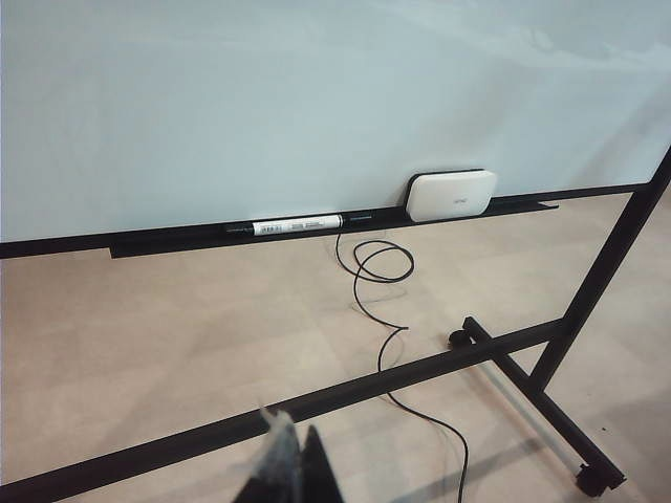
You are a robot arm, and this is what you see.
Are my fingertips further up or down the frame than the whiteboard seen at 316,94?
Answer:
The fingertips are further down in the frame.
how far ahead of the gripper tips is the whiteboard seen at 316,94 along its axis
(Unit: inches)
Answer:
About 16.7 inches, forward only.
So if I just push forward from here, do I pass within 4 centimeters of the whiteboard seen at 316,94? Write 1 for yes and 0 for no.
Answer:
1
